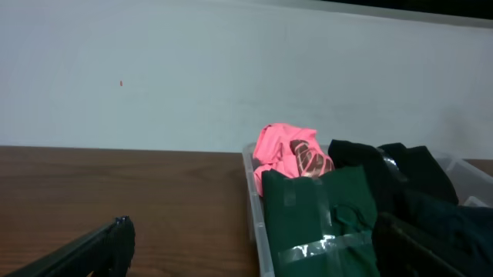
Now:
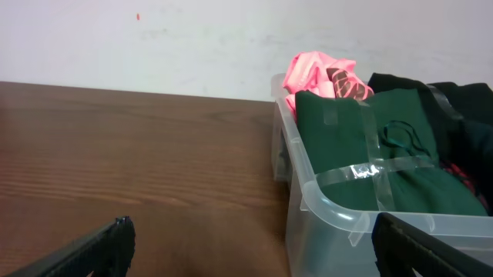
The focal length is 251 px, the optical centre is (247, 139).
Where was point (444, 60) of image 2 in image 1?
[398, 111]
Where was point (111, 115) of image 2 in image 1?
[94, 178]
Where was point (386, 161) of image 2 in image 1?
[337, 238]
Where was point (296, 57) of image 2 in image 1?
[264, 129]
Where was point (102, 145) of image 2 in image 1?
[85, 214]
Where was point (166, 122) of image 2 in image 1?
[147, 183]
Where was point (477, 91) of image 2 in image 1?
[420, 155]
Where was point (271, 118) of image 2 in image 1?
hidden
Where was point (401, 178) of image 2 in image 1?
[349, 253]
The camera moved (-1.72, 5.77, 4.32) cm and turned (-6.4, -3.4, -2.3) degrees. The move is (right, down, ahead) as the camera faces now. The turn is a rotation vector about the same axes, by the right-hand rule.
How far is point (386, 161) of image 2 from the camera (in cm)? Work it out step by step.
Same point in image 1: (337, 238)
Lens distortion: small
With the camera's turn undone = (337, 238) rotated by (6.4, 3.4, 2.3) degrees = (347, 212)
Shift in y = 212 - 161 = 51 px
Pixels from centre = 212 - 139 = 73 px
Depth = (focal length * move down - pixels from centre * move ahead) / shift = (251 * 5.77 - 73 * 4.32) / 51 = (1448.27 - 315.36) / 51 = 1132.91 / 51 = 22.2 cm
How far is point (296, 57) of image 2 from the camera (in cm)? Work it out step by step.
Same point in image 1: (264, 129)
Lens distortion: small
With the camera's turn undone = (264, 129) rotated by (6.4, 3.4, 2.3) degrees = (280, 102)
Shift in y = 102 - 57 = 45 px
Pixels from centre = 102 - 139 = -37 px
Depth = (focal length * move down - pixels from centre * move ahead) / shift = (251 * 5.77 - (-37) * 4.32) / 45 = (1448.27 - (-159.84)) / 45 = 1608.11 / 45 = 35.7 cm
